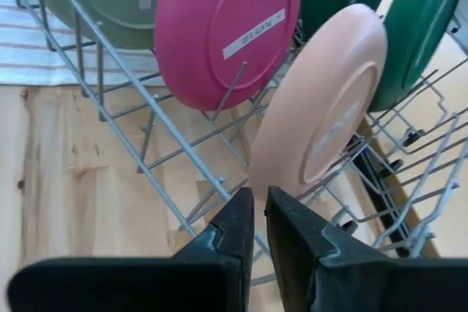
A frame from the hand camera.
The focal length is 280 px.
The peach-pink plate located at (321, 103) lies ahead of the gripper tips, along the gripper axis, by 4.0 inches.
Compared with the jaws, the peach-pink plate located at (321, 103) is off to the right.
